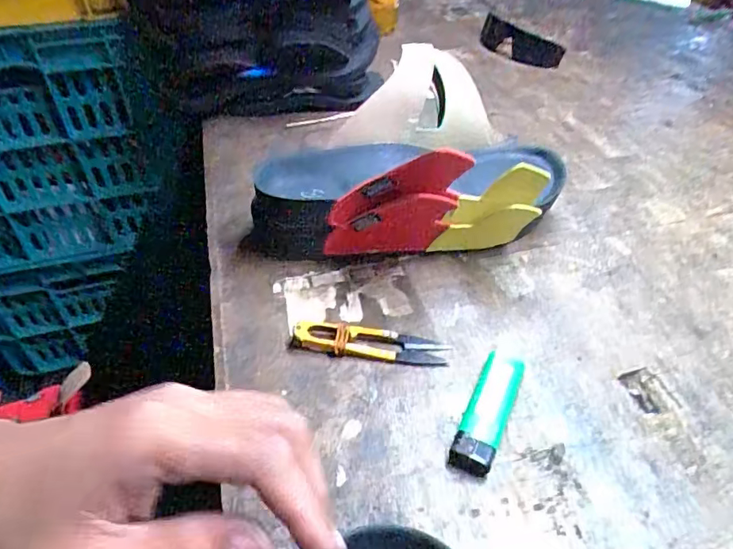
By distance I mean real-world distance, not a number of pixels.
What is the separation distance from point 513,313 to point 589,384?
2.76 inches

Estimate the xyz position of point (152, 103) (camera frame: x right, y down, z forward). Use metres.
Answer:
(-0.263, -0.210, 0.654)

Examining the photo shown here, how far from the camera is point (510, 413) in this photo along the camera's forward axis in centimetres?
31.1

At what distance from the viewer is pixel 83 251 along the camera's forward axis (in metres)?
0.749

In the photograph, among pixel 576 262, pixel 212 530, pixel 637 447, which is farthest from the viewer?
pixel 576 262

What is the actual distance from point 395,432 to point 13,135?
23.29 inches

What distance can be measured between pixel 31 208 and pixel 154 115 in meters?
0.205

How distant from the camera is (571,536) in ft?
0.862

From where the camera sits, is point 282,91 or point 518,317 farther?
point 282,91

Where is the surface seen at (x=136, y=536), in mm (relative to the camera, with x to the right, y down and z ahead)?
(-79, 90, 182)

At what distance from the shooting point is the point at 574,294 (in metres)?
0.387

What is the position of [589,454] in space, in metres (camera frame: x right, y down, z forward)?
(0.124, 0.100, 0.294)

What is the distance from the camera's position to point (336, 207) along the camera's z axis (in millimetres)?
380

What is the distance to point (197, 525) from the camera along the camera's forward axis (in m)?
0.186

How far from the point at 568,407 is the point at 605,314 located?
89mm

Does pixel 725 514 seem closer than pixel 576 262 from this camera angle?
Yes

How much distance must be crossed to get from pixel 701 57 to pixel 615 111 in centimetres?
23.4

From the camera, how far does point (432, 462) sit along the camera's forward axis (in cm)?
29.3

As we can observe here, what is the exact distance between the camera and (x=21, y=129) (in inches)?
24.52

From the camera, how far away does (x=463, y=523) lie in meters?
0.267

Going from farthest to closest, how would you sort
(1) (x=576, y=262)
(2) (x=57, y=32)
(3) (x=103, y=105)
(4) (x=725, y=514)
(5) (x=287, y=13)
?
1. (3) (x=103, y=105)
2. (2) (x=57, y=32)
3. (5) (x=287, y=13)
4. (1) (x=576, y=262)
5. (4) (x=725, y=514)

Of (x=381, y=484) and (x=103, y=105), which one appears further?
(x=103, y=105)

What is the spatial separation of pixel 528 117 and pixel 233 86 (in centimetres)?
33.6
